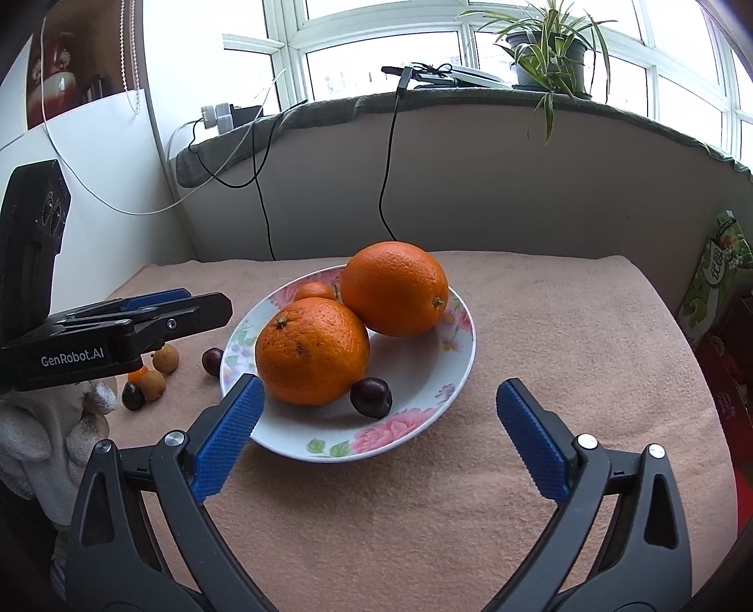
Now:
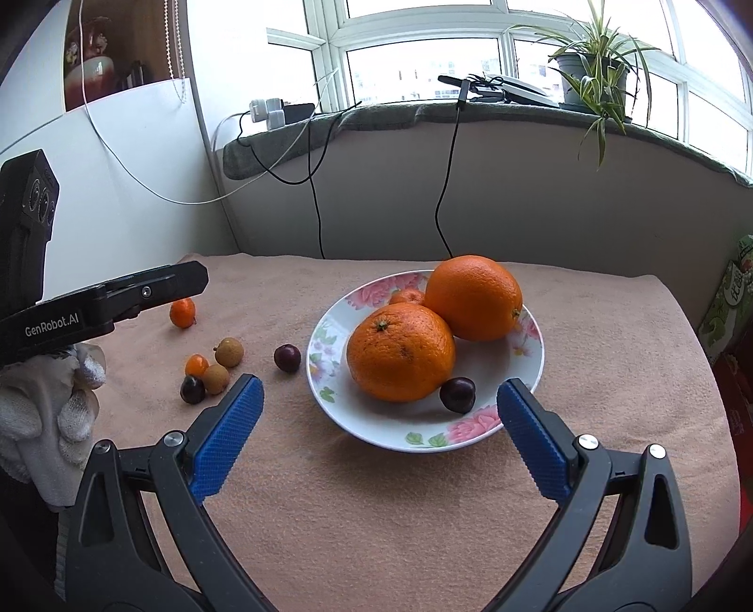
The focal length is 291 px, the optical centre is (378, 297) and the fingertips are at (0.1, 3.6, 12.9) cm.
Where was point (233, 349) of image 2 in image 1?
[168, 355]
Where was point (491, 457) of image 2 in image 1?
[413, 469]
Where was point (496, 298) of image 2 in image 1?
[409, 286]
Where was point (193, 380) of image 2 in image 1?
[132, 387]
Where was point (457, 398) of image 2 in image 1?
[368, 400]
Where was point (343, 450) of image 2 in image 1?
[255, 457]
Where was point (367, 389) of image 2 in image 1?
[271, 392]
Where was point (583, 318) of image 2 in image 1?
[536, 305]
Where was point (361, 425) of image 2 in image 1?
[265, 430]
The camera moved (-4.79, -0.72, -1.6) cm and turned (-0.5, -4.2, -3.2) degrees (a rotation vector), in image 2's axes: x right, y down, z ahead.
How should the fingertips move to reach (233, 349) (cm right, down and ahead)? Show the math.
Same point in image 1: (168, 355)
Lens distortion: too large to triangulate
Estimated depth ≈ 24.9 cm
Right of the camera ≈ -13.8 cm
Down from the camera ≈ 5.0 cm
Offset = (right, down, depth) − fingertips = (-13.8, 5.0, 24.9) − (0.1, 3.6, 12.9) = (-13.9, 1.4, 12.0) cm
If I closed now, would that point be between the fingertips? no
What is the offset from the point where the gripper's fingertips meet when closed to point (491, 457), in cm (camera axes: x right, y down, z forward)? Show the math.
Same point in image 1: (413, 469)
Lens distortion: too large to triangulate
Estimated depth ≈ 15.5 cm
Right of the camera ≈ 7.2 cm
Down from the camera ≈ 10.3 cm
Offset = (right, down, depth) − fingertips = (7.2, 10.3, 15.5) − (0.1, 3.6, 12.9) = (7.1, 6.7, 2.6) cm
If I closed now, would that point be between the fingertips? no
